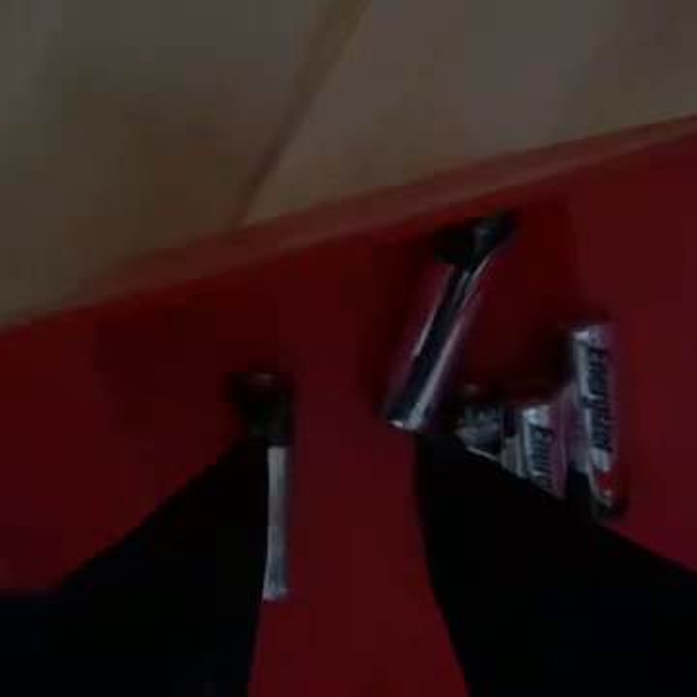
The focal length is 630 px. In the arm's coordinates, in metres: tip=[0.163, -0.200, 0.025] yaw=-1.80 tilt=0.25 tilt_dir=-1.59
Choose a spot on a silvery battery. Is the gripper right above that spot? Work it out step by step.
Silvery battery: at (595, 442)
Going straight down, the gripper lands at: (311, 422)
Offset right in the image ≈ 0.057 m
Offset up in the image ≈ -0.005 m
Image right, in the arm's axes = (cos(yaw), sin(yaw)) = (cos(-1.80), sin(-1.80)) = (-0.227, -0.974)
Image up, in the arm's axes = (-sin(yaw), cos(yaw)) = (0.974, -0.227)
Move = offset right × image right + offset up × image up = 0.057 × (-0.227, -0.974) + (-0.005) × (0.974, -0.227) = (-0.018, -0.054) m
Target = tip + move = (0.163, -0.200) + (-0.018, -0.054) = (0.145, -0.254) m
Distance to move = √((-0.018)² + (-0.054)²) = 0.057 m
Lined up (within 0.02 m)? 0.057 ≥ 0.02, so no
